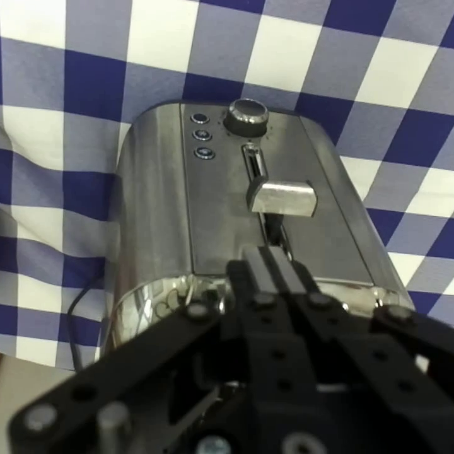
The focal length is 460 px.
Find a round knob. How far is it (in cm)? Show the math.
Pixel: (247, 117)
Edge pixels: (227, 112), (267, 123)
Span in the image = √((267 - 227)² + (123 - 112)²) = 41 px
Real span ≈ 2.5 cm
Distance from the camera = focal length · real span / span in the image = 460 · 2.5 / 41 = 28.0 cm
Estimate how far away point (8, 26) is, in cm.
29.2
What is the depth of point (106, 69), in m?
0.311
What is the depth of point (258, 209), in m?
0.227
